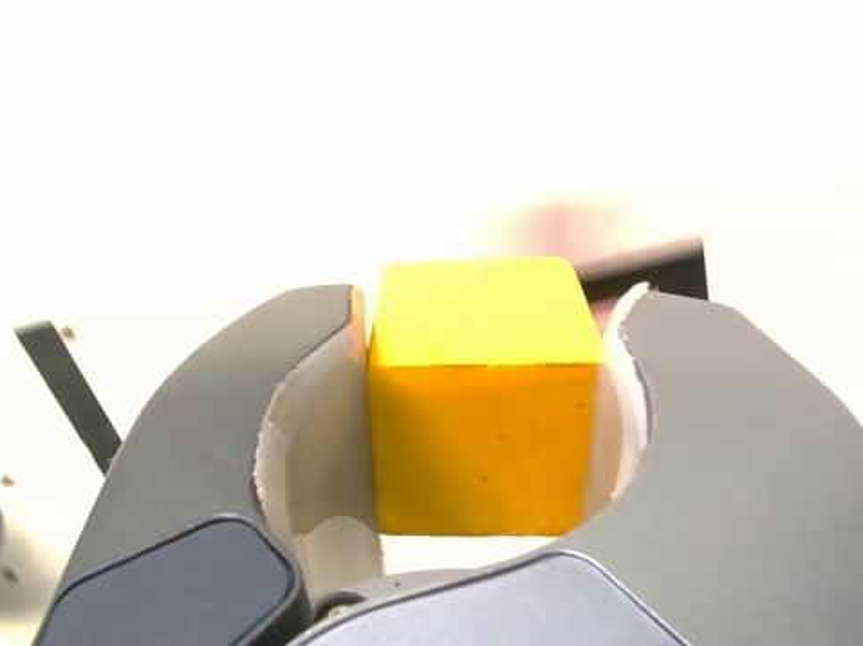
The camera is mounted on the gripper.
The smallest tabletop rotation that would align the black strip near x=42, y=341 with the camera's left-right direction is 73 deg.
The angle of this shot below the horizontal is 64 deg.
